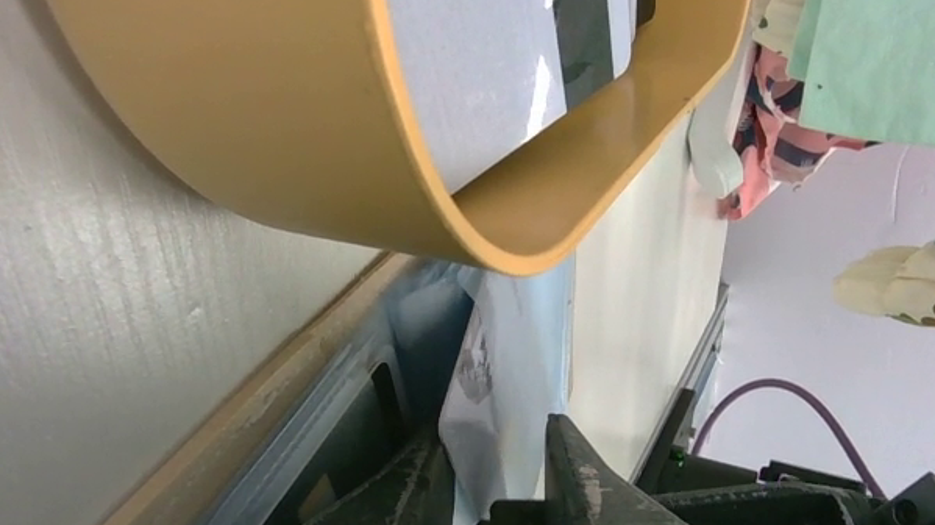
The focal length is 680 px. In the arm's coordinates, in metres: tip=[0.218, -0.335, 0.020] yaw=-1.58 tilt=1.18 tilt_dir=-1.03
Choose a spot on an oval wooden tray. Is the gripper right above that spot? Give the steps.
Oval wooden tray: pixel (238, 57)
Spot straight below the gripper: (479, 424)
Offset right in the image ≈ -0.076 m
Offset up in the image ≈ 0.074 m
Image right, in the arm's axes = (cos(yaw), sin(yaw)) = (cos(-1.58), sin(-1.58)) = (-0.009, -1.000)
Image up, in the arm's axes = (-sin(yaw), cos(yaw)) = (1.000, -0.009)
Move = offset right · image right + offset up · image up = -0.076 · (-0.009, -1.000) + 0.074 · (1.000, -0.009) = (0.075, 0.075) m
New position = tip + move = (0.218, -0.335) + (0.075, 0.075) = (0.293, -0.260) m
Distance to move = √(0.075² + 0.075²) = 0.106 m
Lined up (within 0.02 m)? 0.106 ≥ 0.02, so no
